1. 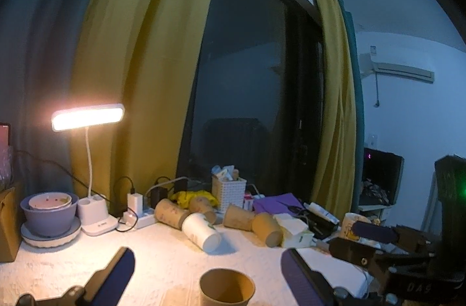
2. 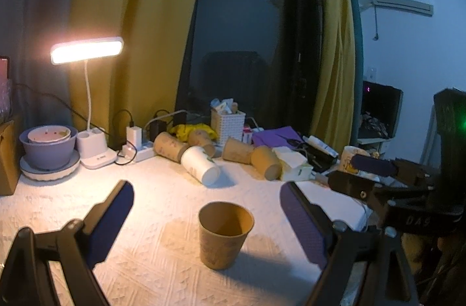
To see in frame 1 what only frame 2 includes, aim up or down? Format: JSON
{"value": "down"}
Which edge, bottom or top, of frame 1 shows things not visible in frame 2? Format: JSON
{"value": "top"}
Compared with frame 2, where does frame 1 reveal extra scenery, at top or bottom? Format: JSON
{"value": "top"}
